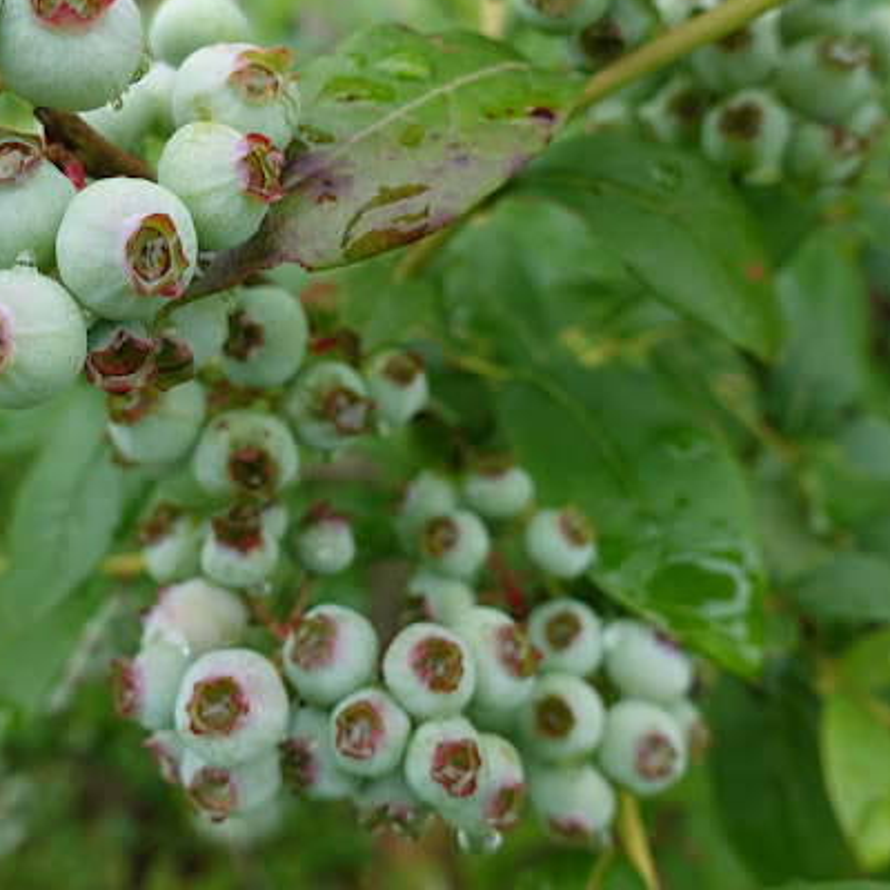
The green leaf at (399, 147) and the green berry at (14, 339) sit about 3.4 centimetres from each other.
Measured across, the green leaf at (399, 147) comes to 1.6 centimetres.
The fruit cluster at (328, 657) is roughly 4.0 centimetres across.
